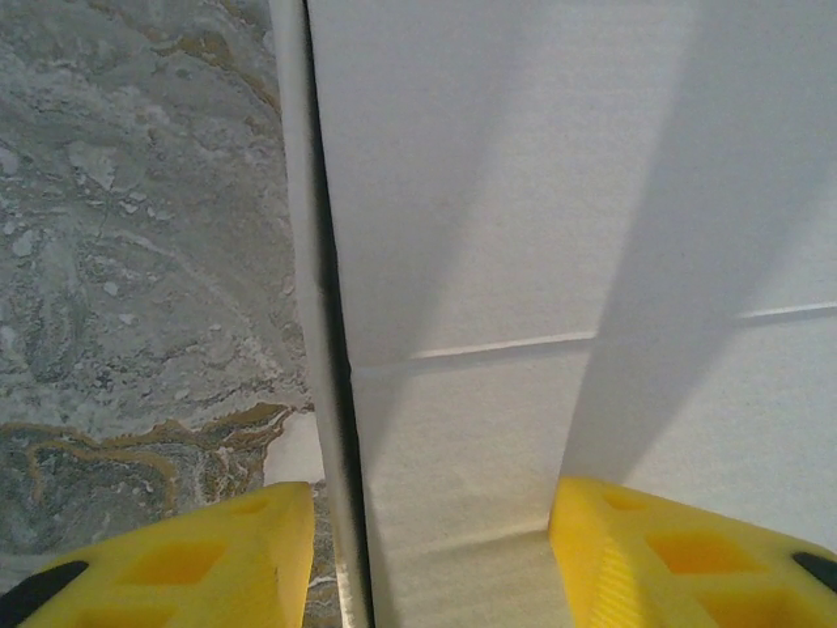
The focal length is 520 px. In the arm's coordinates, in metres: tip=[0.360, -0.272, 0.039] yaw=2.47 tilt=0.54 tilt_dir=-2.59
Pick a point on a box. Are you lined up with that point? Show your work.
Box: pixel (617, 349)
Where the gripper would land: (432, 507)
Offset right in the picture ~ 0.034 m
Offset up in the picture ~ 0.028 m
Picture right, in the arm's axes = (cos(yaw), sin(yaw)) = (cos(2.47), sin(2.47)) = (-0.783, 0.622)
Picture up, in the arm's axes = (-sin(yaw), cos(yaw)) = (-0.622, -0.783)
Move = offset right * picture right + offset up * picture up = 0.034 * (-0.783, 0.622) + 0.028 * (-0.622, -0.783) = (-0.044, -0.001) m
Target = tip + move = (0.360, -0.272) + (-0.044, -0.001) = (0.316, -0.273) m
Distance to move = sqrt((-0.044)**2 + (-0.001)**2) = 0.044 m
Lined up (within 0.02 m)? 0.044 >= 0.02, so no
